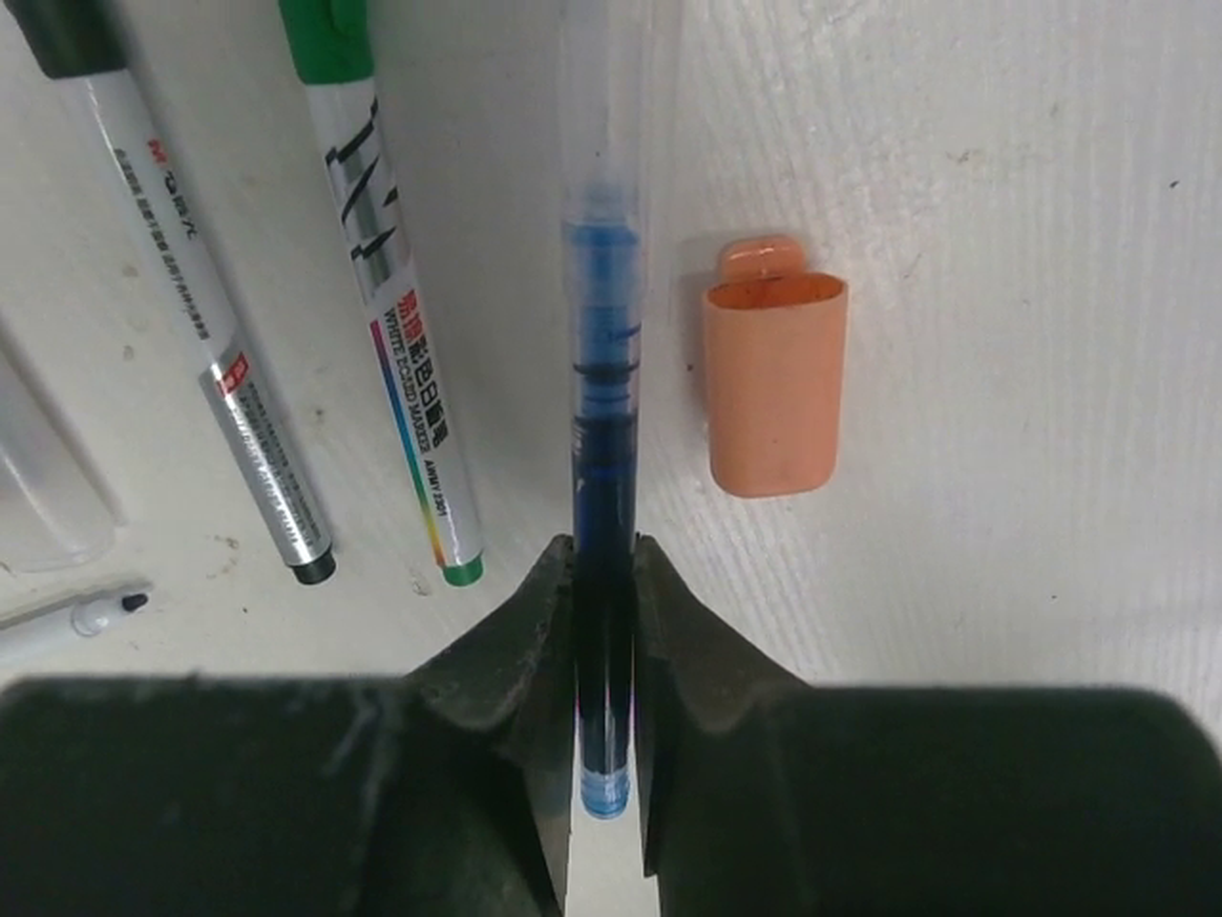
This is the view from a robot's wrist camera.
Prompt: How far should the jaws open to grab the orange cap? Give it in centimeters.
Response: 2.3

Prompt: depth of the orange cap
Give it in centimeters.
Response: 11.8

Prompt: How long is the orange cap at its longest point? Give it in centimeters.
Response: 4.6

